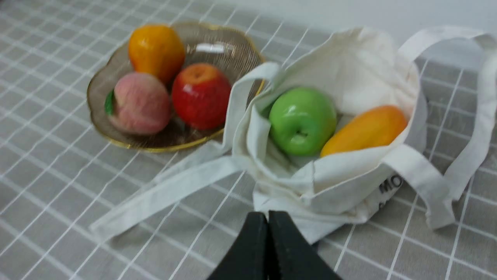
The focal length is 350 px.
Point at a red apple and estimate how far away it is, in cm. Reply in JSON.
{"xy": [200, 84], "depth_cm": 43.5}
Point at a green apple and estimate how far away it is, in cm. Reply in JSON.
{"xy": [303, 113], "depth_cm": 39.3}
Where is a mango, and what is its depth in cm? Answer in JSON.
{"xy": [375, 127], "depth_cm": 37.1}
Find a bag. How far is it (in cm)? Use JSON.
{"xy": [358, 68], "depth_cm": 45.3}
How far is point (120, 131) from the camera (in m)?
0.47
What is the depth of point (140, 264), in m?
0.38
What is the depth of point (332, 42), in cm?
42.7
